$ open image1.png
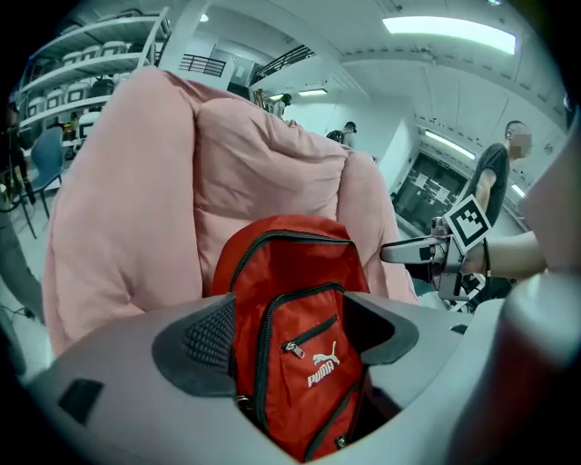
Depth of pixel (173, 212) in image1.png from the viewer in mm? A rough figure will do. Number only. 131
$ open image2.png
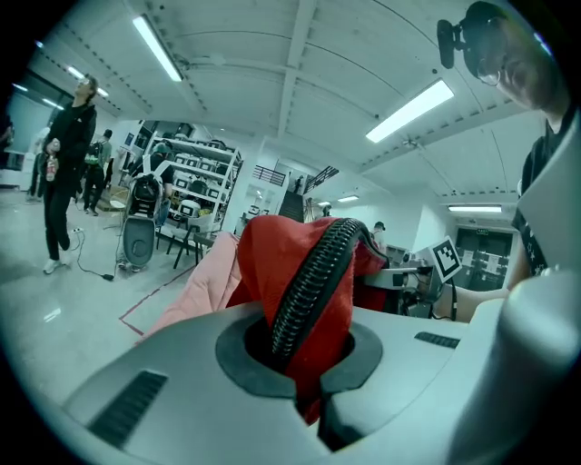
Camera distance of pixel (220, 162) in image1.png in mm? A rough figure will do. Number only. 184
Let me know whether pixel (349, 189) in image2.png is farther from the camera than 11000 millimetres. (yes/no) No
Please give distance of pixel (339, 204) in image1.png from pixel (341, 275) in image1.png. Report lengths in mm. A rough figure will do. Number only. 203
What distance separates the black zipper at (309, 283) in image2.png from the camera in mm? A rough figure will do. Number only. 67
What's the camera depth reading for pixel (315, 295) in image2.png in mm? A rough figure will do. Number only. 64
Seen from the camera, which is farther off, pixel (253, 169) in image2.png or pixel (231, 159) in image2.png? pixel (253, 169) in image2.png
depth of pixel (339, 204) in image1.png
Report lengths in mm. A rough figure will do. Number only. 380
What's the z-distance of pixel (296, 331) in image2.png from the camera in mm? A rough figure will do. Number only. 63
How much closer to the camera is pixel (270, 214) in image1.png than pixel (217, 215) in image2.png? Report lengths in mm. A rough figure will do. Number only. 2157
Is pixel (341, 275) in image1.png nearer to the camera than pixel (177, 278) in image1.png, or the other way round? pixel (177, 278) in image1.png
